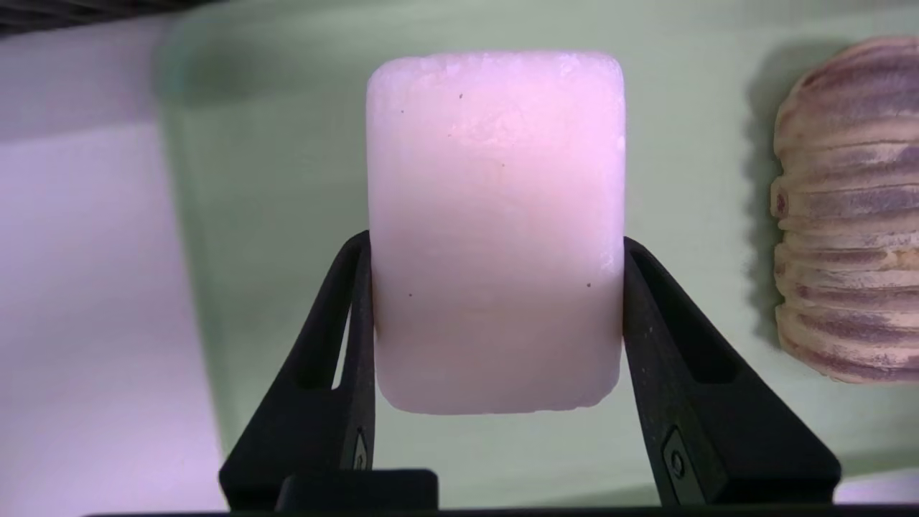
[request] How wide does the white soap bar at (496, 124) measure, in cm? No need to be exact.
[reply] 6
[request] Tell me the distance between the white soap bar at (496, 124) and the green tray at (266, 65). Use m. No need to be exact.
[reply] 0.16
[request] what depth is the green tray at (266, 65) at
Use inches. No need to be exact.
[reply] 9
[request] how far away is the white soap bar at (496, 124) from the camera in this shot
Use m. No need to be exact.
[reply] 0.11
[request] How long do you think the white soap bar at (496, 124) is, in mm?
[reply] 89
